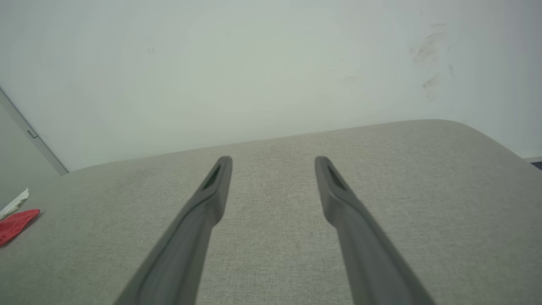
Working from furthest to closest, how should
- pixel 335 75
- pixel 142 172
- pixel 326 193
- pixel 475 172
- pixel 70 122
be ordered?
1. pixel 70 122
2. pixel 335 75
3. pixel 142 172
4. pixel 475 172
5. pixel 326 193

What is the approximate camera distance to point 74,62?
62.2 cm

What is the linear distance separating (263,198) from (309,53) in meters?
0.426

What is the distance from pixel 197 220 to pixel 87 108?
901mm

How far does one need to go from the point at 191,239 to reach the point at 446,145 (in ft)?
1.410

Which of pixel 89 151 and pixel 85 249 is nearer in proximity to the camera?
pixel 85 249

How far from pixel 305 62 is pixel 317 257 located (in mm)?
493

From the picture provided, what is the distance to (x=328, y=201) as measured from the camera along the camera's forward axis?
83 millimetres

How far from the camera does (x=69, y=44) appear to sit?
1.955ft

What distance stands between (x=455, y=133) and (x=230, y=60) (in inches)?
21.52

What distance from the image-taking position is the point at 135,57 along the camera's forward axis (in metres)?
0.599

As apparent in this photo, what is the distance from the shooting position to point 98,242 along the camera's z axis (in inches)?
11.79

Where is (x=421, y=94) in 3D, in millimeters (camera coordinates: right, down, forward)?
(428, -156, 568)

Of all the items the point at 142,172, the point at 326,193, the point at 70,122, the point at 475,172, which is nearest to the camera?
the point at 326,193

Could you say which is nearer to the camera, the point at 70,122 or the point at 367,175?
the point at 367,175

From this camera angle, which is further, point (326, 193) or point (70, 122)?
point (70, 122)

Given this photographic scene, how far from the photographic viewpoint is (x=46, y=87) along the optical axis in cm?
67.7

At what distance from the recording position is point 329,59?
21.66 inches

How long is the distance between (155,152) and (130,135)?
0.102 metres

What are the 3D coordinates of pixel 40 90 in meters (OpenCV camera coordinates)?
(-0.814, -0.211, 0.685)

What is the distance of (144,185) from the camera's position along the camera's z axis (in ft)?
1.338

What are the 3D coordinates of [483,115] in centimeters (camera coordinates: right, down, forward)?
(63.1, -10.3, 57.6)

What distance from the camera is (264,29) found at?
53.0 cm
